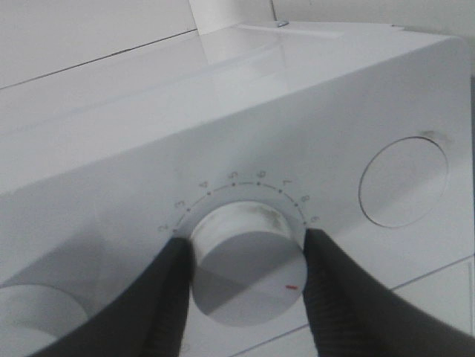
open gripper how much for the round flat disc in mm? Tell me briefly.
roughly 35 mm

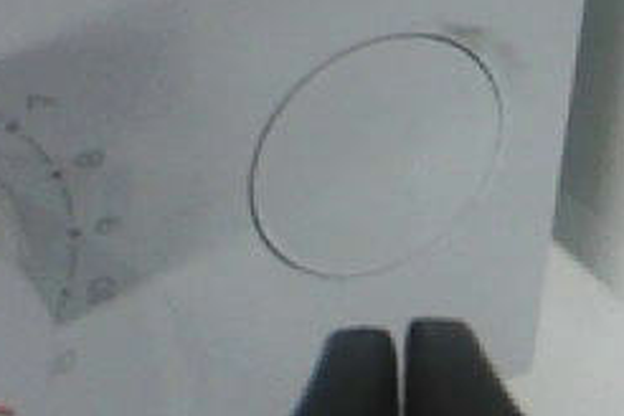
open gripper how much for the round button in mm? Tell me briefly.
roughly 35 mm

